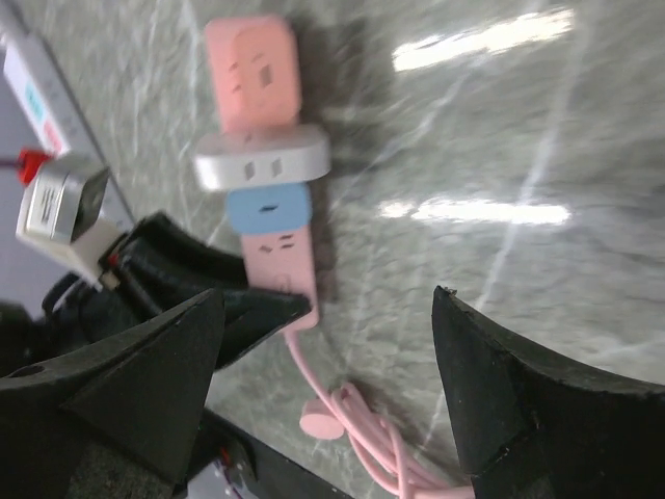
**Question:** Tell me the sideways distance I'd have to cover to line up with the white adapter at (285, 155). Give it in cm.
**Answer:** Should be 2.1 centimeters to the left.

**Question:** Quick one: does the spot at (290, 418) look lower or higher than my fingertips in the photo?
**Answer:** The spot at (290, 418) is lower in the photo.

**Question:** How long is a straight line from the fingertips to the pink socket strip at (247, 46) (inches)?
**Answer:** I estimate 4.7 inches.

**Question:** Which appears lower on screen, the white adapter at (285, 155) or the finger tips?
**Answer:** The finger tips are lower in the photo.

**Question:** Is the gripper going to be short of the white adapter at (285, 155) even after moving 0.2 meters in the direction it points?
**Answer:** No.

